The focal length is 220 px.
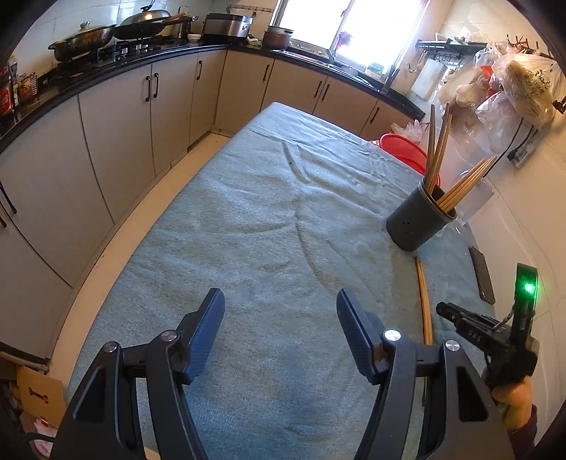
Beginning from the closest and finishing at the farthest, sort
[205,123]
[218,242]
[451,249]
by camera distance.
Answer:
1. [218,242]
2. [451,249]
3. [205,123]

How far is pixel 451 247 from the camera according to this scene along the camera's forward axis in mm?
383

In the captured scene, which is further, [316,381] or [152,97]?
[152,97]

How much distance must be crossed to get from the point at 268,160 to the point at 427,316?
344 millimetres

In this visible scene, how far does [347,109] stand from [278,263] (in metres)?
1.41

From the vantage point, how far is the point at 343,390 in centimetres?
16.5

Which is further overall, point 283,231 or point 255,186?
point 255,186

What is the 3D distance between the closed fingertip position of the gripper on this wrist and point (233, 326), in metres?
0.08

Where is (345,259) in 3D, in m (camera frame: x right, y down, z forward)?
(0.081, 0.030, 0.265)

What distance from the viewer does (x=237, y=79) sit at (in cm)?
121.9

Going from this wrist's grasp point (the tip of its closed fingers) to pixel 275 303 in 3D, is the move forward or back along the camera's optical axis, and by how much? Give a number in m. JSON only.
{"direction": "forward", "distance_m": 0.074}

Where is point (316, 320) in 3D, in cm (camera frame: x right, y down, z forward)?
(3.5, 8.5, 20.6)

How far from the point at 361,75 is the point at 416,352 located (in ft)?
6.64

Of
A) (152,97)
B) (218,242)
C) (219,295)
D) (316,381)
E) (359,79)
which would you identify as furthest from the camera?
(359,79)

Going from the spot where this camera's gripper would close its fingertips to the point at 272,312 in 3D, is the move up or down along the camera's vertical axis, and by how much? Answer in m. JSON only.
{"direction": "down", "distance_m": 0.038}

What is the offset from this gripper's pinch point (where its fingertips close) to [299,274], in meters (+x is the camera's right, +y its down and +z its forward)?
(0.019, 0.006, 0.102)

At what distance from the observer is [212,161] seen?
0.973ft

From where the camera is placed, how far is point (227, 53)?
1066 mm

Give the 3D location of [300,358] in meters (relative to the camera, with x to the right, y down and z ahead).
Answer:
(0.018, 0.112, 0.177)

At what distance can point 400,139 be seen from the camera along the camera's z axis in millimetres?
845

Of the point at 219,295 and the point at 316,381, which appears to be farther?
the point at 316,381

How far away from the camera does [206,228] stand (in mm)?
228

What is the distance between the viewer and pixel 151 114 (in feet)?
2.55

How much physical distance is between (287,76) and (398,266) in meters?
1.41

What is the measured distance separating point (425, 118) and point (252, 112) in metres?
1.23

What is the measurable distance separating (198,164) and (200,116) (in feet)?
1.15

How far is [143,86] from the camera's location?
615 millimetres
